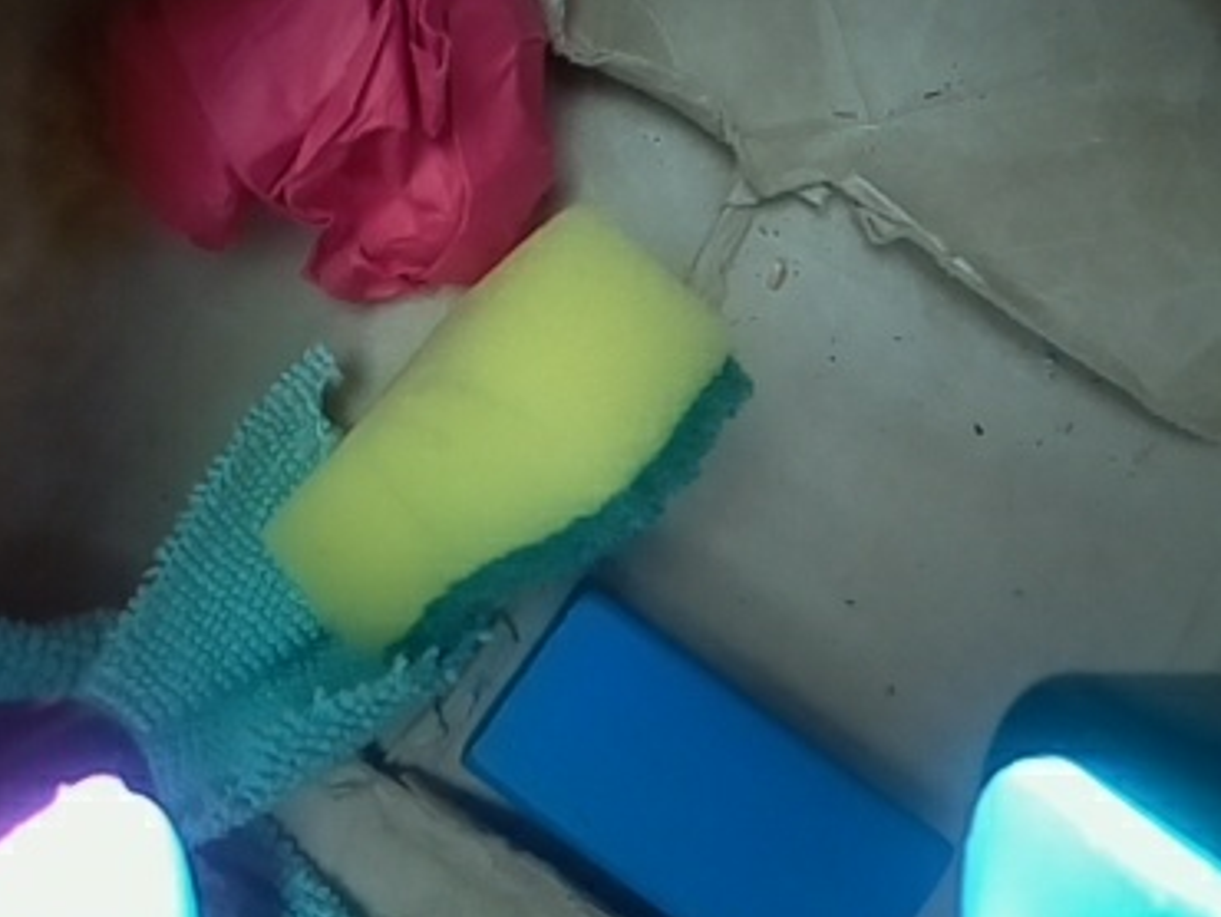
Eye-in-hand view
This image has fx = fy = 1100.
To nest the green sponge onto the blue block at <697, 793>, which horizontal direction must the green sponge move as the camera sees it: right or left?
right
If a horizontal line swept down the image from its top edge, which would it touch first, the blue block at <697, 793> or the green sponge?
the green sponge
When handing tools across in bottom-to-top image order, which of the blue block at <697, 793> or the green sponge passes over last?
the green sponge
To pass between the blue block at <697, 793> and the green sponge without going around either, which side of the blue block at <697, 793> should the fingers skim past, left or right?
left
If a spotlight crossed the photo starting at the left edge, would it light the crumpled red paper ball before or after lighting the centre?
before
